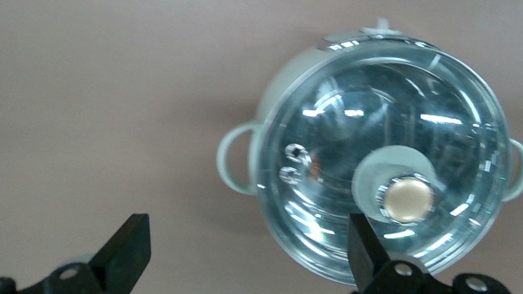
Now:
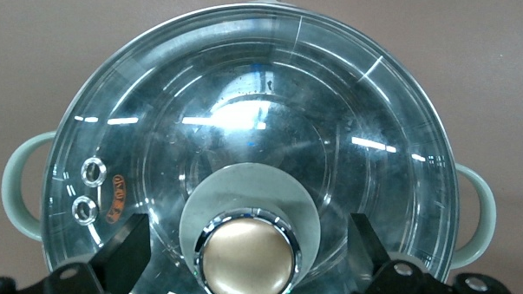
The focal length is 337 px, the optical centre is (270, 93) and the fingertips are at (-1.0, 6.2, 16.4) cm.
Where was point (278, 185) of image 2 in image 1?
[412, 156]
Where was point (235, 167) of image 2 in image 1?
[387, 148]
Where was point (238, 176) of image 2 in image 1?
[390, 153]
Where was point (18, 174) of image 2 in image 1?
[227, 157]
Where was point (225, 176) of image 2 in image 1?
[382, 153]
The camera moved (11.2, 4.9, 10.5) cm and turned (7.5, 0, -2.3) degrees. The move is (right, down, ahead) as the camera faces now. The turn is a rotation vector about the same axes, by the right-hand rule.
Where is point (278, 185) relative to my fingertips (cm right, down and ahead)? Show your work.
Match in image 1: (412, 156)
Lens distortion: small
With the camera's turn undone = (412, 156) rotated by (-7.5, 0, 2.3) degrees = (413, 209)
Disparity in x = 413 - 278 = 135 px
Pixels from centre = 413 - 270 = 143 px
Depth = (focal length · move right - pixels from centre · move ahead) / disparity = (337 · 11.2 - 143 · 10.5) / 135 = (3774.4 - 1501.5) / 135 = 2272.9 / 135 = 16.8 cm
Right of the camera = (x - centre x) · depth / focal length = (278 - 270) · 16.8 / 337 = 0.4 cm
Down from the camera = (y - centre y) · depth / focal length = (185 - 93) · 16.8 / 337 = 4.6 cm
From the fingertips = (right, down, depth) - fingertips = (0.4, 4.6, 16.8) - (-1.0, 6.2, 16.4) = (1.4, -1.6, 0.4) cm
Between the fingers? maybe
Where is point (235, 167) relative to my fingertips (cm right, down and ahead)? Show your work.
Match in image 1: (387, 148)
Lens distortion: small
With the camera's turn undone = (387, 148) rotated by (-7.5, 0, 2.3) degrees = (387, 199)
Disparity in x = 387 - 235 = 152 px
Pixels from centre = 387 - 270 = 117 px
Depth = (focal length · move right - pixels from centre · move ahead) / disparity = (337 · 11.2 - 117 · 10.5) / 152 = (3774.4 - 1228.5) / 152 = 2545.9 / 152 = 16.7 cm
Right of the camera = (x - centre x) · depth / focal length = (235 - 270) · 16.7 / 337 = -1.7 cm
Down from the camera = (y - centre y) · depth / focal length = (167 - 93) · 16.7 / 337 = 3.7 cm
From the fingertips = (right, down, depth) - fingertips = (-1.7, 3.7, 16.7) - (-1.0, 6.2, 16.4) = (-0.7, -2.5, 0.3) cm
Between the fingers? no
